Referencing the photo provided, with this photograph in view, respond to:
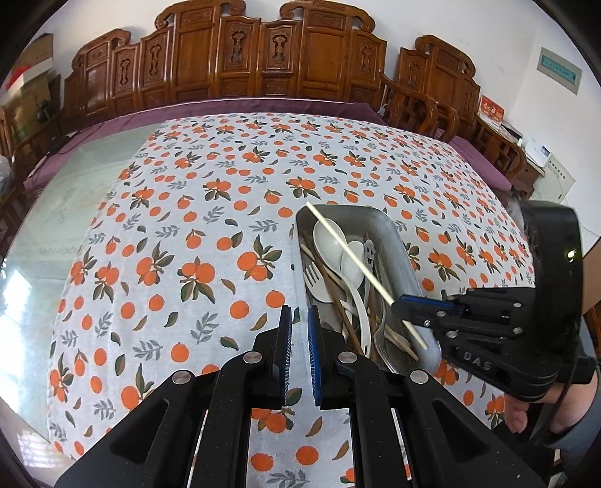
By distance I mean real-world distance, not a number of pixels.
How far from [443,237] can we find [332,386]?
14.75 inches

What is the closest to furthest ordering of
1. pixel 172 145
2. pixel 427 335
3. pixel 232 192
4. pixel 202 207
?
pixel 427 335 → pixel 202 207 → pixel 232 192 → pixel 172 145

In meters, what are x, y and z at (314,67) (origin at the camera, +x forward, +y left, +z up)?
(0.934, -0.076, 1.012)

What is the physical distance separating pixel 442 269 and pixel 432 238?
0.060 meters

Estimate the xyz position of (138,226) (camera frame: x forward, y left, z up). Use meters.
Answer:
(0.285, 0.244, 0.044)

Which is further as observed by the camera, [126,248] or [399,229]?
[399,229]

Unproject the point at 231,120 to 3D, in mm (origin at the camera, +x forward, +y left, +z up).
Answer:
(523, 184, 360)

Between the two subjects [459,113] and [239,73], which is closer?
[239,73]

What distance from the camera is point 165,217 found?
30.1cm

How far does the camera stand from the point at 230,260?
0.272 m

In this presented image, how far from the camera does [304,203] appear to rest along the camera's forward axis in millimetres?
347

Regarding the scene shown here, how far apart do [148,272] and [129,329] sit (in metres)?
0.077

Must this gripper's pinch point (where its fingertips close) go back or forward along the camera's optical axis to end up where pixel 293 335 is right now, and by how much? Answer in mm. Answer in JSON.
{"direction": "forward", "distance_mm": 98}

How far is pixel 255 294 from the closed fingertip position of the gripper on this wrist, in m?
0.130

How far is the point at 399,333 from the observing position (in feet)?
0.777

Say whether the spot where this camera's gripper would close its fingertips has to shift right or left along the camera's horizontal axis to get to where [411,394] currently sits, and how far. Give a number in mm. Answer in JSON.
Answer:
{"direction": "right", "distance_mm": 36}

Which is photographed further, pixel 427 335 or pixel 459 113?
pixel 459 113

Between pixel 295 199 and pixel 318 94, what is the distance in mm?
1060

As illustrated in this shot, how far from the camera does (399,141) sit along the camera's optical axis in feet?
1.875

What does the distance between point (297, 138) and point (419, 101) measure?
67.8cm

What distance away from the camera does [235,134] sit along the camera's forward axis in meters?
0.471

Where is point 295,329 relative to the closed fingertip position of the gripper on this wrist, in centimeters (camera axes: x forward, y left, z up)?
(10.2, 0.4, -4.3)

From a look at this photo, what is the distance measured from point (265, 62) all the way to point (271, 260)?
1197 millimetres

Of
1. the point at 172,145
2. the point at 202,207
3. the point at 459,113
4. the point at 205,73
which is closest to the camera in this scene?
the point at 202,207

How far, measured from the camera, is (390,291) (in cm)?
27.0

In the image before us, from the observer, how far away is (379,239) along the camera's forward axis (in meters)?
0.298

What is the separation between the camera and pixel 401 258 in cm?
24.9
